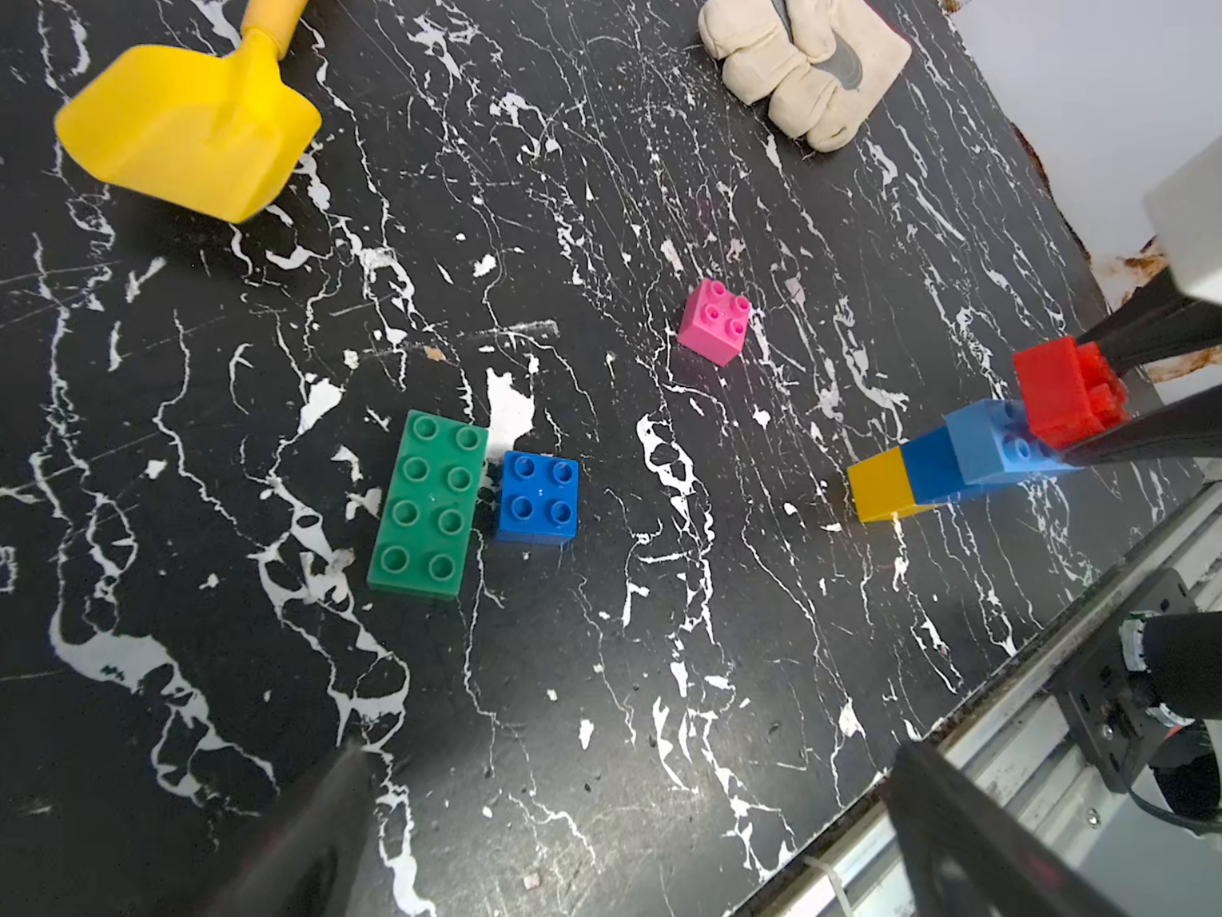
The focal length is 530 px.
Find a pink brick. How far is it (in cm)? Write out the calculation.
Position in the image: (715, 321)
Endpoints: (698, 354), (732, 293)
Span in pixels = sqrt((732 - 698)**2 + (354 - 293)**2) = 70 px
Physical span ~ 3.7 cm
Depth = focal length * physical span / span in pixels = 530 * 3.7 / 70 = 28.0 cm
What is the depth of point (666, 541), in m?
0.258
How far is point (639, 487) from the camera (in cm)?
26.1
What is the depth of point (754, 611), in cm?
26.7
